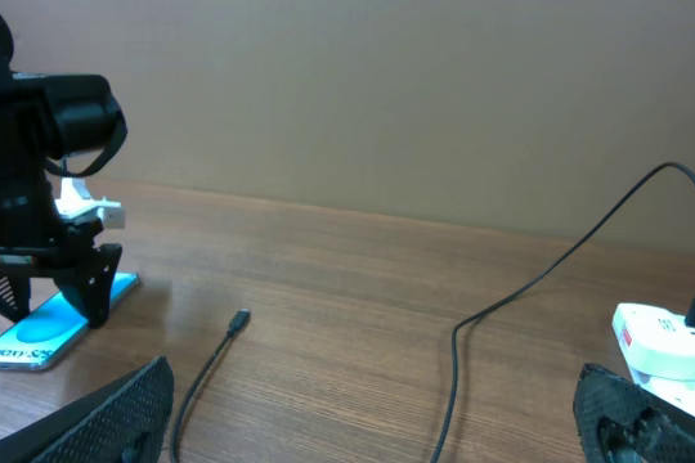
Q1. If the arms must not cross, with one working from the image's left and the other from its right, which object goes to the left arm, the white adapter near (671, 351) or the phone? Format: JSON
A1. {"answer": "the phone"}

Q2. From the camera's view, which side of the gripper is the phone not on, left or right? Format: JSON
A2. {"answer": "right"}

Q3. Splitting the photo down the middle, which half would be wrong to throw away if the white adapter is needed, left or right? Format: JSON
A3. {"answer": "right"}

